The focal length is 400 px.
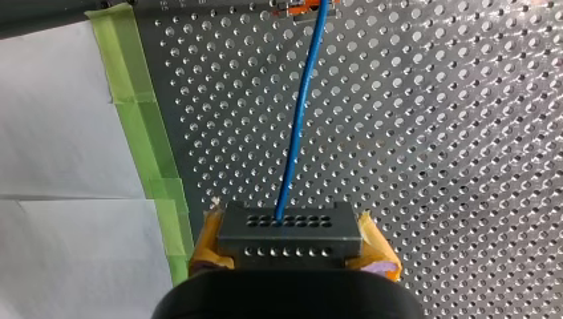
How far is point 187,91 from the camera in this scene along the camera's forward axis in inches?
16.99

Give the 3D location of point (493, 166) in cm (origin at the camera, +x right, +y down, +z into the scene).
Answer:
(21.4, -0.4, 40.9)

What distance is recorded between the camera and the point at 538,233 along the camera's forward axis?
16.87 inches

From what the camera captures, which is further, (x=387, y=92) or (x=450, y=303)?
(x=450, y=303)

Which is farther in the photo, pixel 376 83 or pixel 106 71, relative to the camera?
pixel 106 71

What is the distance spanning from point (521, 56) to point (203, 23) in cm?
30.2

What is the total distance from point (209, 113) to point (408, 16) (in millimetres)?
221

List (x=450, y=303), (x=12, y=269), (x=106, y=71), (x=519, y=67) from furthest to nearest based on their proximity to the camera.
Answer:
(x=12, y=269) → (x=450, y=303) → (x=106, y=71) → (x=519, y=67)

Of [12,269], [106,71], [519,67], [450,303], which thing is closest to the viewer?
[519,67]

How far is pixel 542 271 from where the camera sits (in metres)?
0.445

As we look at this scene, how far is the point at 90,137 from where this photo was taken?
0.472 m

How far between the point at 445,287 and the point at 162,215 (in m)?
0.351

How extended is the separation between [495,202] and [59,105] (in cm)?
49.6

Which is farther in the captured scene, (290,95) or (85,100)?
(85,100)

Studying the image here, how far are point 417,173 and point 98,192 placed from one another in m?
0.381

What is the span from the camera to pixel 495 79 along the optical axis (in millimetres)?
377

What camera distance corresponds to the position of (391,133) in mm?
415

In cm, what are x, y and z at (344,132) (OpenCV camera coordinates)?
(6.4, -4.0, 41.9)

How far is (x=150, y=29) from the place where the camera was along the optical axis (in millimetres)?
411

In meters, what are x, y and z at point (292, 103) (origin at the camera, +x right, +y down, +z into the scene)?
(0.010, -0.070, 0.416)

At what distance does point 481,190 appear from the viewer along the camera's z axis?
16.58 inches

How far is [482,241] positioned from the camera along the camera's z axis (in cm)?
44.3

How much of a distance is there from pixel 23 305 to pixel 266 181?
47.5 centimetres
